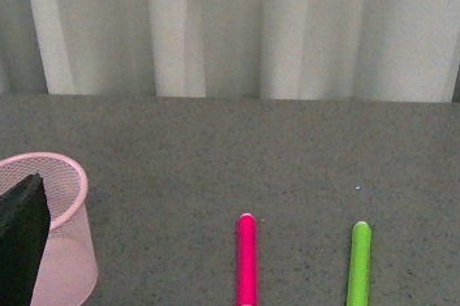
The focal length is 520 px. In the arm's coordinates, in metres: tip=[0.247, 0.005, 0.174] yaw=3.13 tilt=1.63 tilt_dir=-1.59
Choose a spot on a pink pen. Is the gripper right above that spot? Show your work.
Pink pen: pixel (245, 298)
Going straight down, the gripper lands: below the image
Error right in the image ≈ 0.011 m
Error up in the image ≈ 0.195 m
Image right, in the arm's axes = (cos(yaw), sin(yaw)) = (cos(3.13), sin(3.13)) = (-1.000, 0.012)
Image up, in the arm's axes = (-sin(yaw), cos(yaw)) = (-0.012, -1.000)
Move = error right · image right + error up · image up = 0.011 · (-1.000, 0.012) + 0.195 · (-0.012, -1.000) = (-0.013, -0.195) m
Goal = tip + move = (0.247, 0.005) + (-0.013, -0.195) = (0.234, -0.190) m
Length of the move = √((-0.013)² + (-0.195)²) = 0.195 m
Lined up (within 0.02 m)? 0.195 ≥ 0.02, so no
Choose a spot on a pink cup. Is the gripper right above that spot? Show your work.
Pink cup: pixel (67, 279)
Going straight down, the gripper lands: below the image
Error right in the image ≈ -0.118 m
Error up in the image ≈ 0.188 m
Image right, in the arm's axes = (cos(yaw), sin(yaw)) = (cos(3.13), sin(3.13)) = (-1.000, 0.012)
Image up, in the arm's axes = (-sin(yaw), cos(yaw)) = (-0.012, -1.000)
Move = error right · image right + error up · image up = -0.118 · (-1.000, 0.012) + 0.188 · (-0.012, -1.000) = (0.116, -0.189) m
Goal = tip + move = (0.247, 0.005) + (0.116, -0.189) = (0.363, -0.184) m
Length of the move = √(0.116² + (-0.189)²) = 0.222 m
Lined up (within 0.02 m)? 0.222 ≥ 0.02, so no
